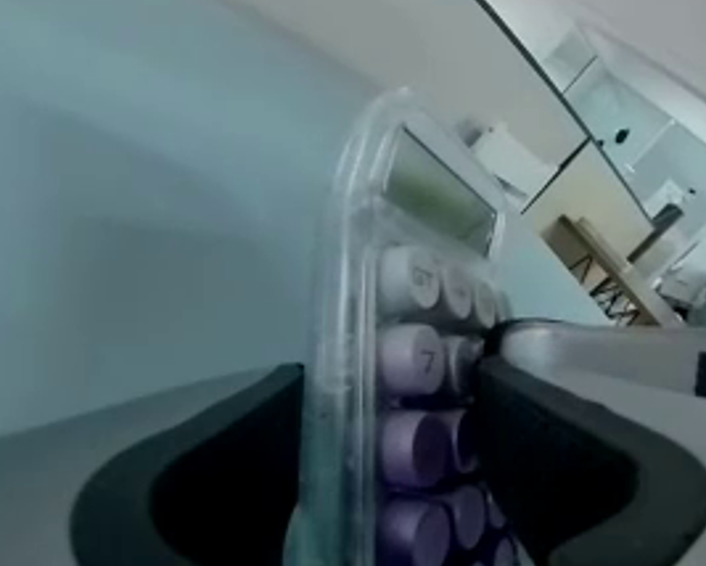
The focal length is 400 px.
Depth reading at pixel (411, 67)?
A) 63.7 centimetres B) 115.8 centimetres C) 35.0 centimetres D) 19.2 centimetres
A)
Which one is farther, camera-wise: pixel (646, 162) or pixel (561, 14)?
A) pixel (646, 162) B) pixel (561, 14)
A)
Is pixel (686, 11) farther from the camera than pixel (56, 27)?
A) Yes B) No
A)
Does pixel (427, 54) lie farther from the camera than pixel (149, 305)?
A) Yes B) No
A)
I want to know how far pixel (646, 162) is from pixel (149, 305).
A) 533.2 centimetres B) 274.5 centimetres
A)
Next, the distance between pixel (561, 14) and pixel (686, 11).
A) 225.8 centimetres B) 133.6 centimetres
B)
